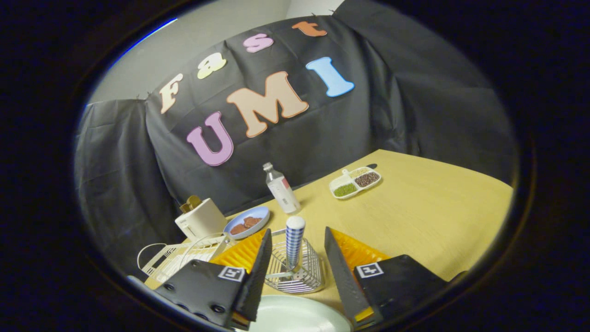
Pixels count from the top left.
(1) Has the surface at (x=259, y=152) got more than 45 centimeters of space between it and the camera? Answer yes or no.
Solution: Yes
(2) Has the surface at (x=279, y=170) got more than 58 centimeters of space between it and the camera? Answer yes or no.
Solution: Yes
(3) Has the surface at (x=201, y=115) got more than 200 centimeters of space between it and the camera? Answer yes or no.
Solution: No
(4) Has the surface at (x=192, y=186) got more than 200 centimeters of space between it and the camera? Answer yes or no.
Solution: No
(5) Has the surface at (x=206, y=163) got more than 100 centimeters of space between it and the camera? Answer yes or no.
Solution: No
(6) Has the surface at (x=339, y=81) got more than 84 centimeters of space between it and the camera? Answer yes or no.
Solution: No
